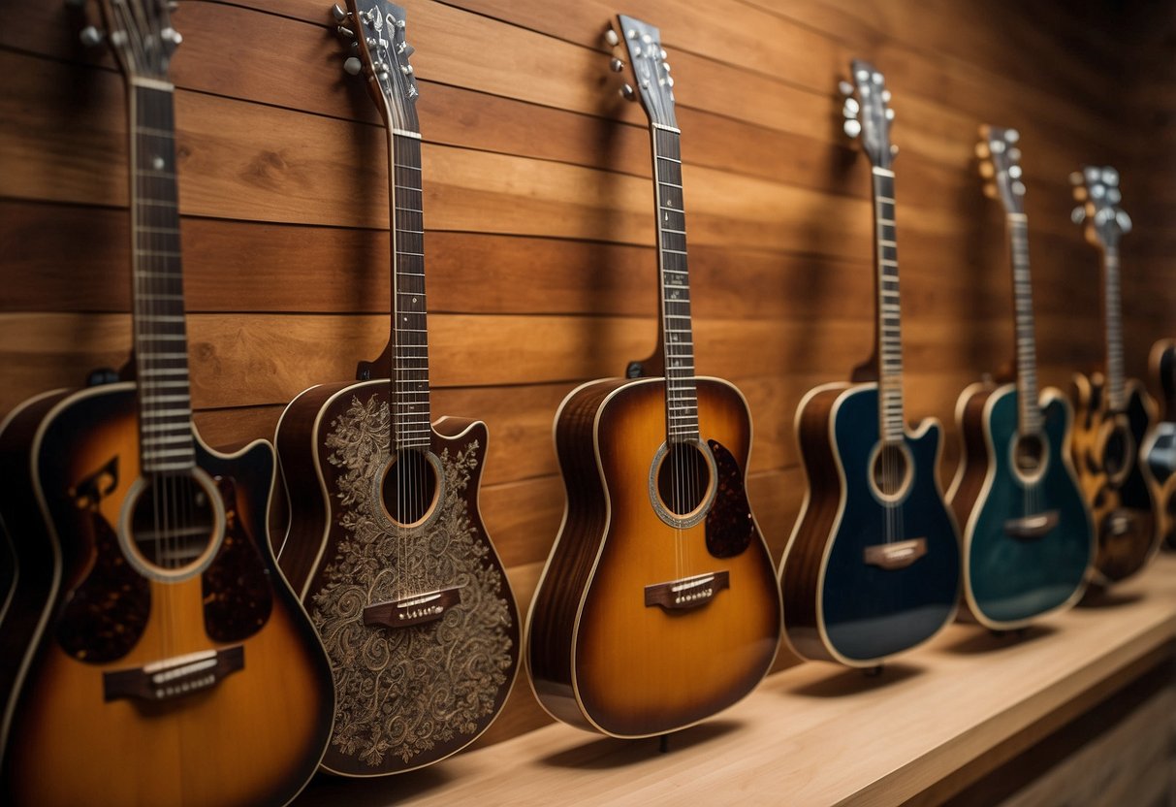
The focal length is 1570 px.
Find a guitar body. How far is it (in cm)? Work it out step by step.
Pixel: (392, 564)
Edge pixels: (349, 383), (434, 761)
Size in pixels = √((434 - 349)² + (761 - 383)²) = 387 px
Physical size ≈ 50.0 cm
Distance = focal length · physical size / size in pixels = 1570 · 50.0 / 387 = 202.8 cm
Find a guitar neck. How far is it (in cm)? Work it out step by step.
Pixel: (156, 283)
Edge pixels: (146, 79), (167, 470)
Size in pixels = √((167 - 146)² + (470 - 79)²) = 392 px
Physical size ≈ 45.6 cm
Distance = focal length · physical size / size in pixels = 1570 · 45.6 / 392 = 182.6 cm
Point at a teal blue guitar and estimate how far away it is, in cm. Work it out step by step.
Pixel: (870, 473)
Edge pixels: (865, 666), (874, 68)
Size in pixels = √((874 - 865)² + (666 - 68)²) = 598 px
Physical size ≈ 99.1 cm
Distance = focal length · physical size / size in pixels = 1570 · 99.1 / 598 = 260.2 cm
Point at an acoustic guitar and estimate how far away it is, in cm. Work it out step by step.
Pixel: (656, 509)
Edge pixels: (651, 733), (656, 33)
Size in pixels = √((656 - 651)² + (733 - 33)²) = 700 px
Physical size ≈ 100.5 cm
Distance = focal length · physical size / size in pixels = 1570 · 100.5 / 700 = 225.4 cm
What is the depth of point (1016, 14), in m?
3.49
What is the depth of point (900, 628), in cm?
263.9
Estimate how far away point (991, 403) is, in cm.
287.5
